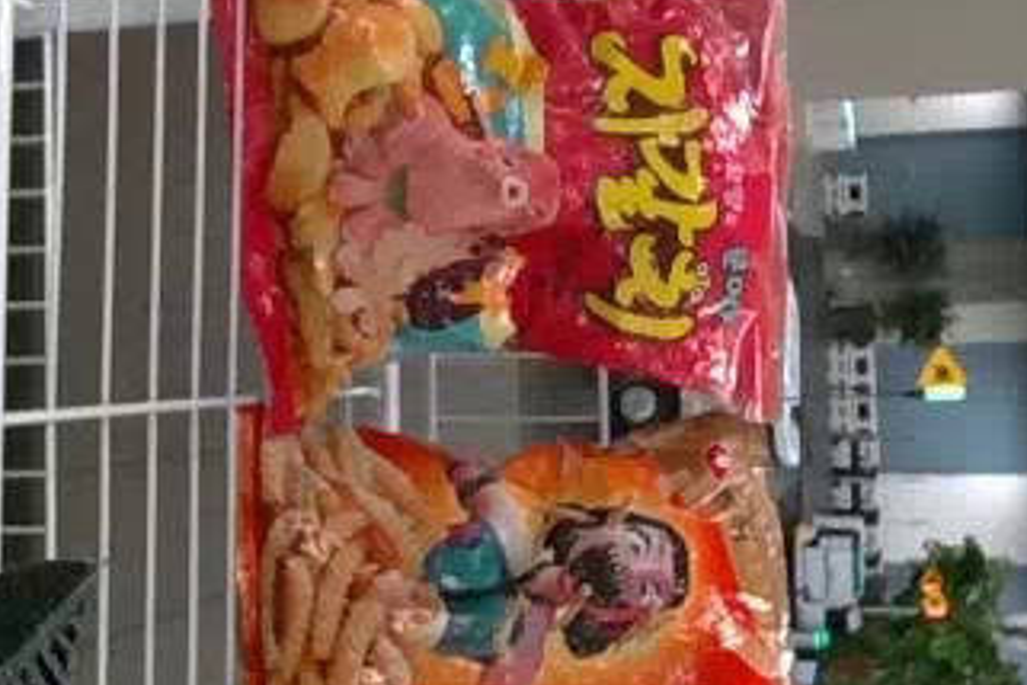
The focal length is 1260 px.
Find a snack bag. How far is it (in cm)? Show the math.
Location: (519, 664)
Endpoints: (247, 676), (788, 676)
Span in pixels = 788 − 247 = 541 px
Physical span ≈ 19.8 cm
Depth = focal length × physical span ÷ span in pixels = 1260 × 19.8 ÷ 541 = 46.1 cm
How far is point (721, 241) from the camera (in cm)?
47.4
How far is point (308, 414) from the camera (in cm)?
44.7
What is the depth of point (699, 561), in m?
0.470
